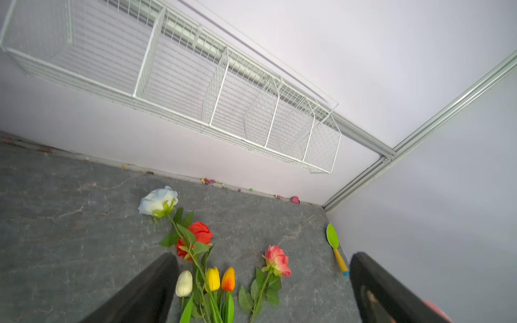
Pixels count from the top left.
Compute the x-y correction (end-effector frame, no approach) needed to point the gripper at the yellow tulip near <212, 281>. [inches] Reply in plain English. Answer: 4.3 inches to the left and 13.0 inches down should do it.
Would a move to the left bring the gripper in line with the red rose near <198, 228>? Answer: Yes
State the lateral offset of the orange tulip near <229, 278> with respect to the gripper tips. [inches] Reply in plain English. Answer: Around 3.0 inches to the left.
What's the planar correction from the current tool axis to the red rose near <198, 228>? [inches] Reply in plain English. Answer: In the tool frame, pointing the fingers straight at the red rose near <198, 228> calls for a shift of 6.1 inches to the left and 10.1 inches down.
